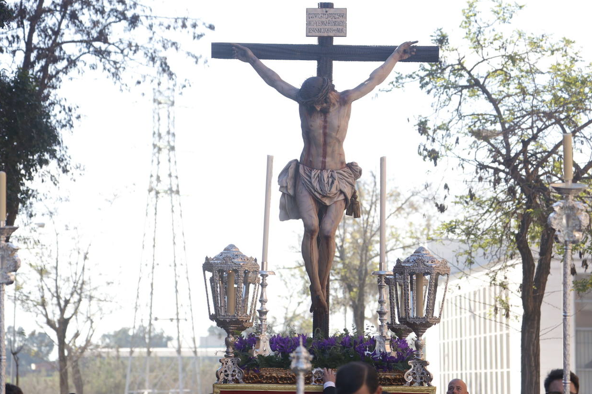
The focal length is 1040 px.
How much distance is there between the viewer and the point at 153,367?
54.6m

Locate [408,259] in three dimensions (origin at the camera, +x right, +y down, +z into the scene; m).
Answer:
(0.84, 0.47, 7.78)

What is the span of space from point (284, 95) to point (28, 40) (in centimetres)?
1194

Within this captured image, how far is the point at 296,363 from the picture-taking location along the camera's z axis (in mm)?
4996

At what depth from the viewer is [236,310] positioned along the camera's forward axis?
7650 millimetres

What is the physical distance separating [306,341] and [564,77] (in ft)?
38.3

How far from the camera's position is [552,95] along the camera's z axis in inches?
711

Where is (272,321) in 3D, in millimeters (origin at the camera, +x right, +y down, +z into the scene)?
(-835, 4427, 36778)

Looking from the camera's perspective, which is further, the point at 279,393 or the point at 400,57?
the point at 400,57

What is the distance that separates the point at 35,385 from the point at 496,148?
56.6 m

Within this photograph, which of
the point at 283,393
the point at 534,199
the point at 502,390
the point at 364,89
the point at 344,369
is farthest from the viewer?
the point at 502,390

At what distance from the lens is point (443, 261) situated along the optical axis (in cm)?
773

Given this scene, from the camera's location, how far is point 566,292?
583cm

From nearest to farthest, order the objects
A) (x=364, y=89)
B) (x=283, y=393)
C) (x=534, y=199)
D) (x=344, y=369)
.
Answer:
(x=344, y=369), (x=283, y=393), (x=364, y=89), (x=534, y=199)

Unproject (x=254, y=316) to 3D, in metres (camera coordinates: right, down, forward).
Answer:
(-0.33, 0.94, 8.23)

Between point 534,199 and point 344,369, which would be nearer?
point 344,369

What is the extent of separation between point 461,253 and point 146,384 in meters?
19.9

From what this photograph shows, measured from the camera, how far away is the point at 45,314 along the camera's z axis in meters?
36.9

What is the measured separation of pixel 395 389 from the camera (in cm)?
739

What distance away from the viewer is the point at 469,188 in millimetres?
17922

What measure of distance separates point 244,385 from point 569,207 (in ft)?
9.31

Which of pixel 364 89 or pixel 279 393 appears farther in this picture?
pixel 364 89

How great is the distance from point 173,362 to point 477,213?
82.1 ft
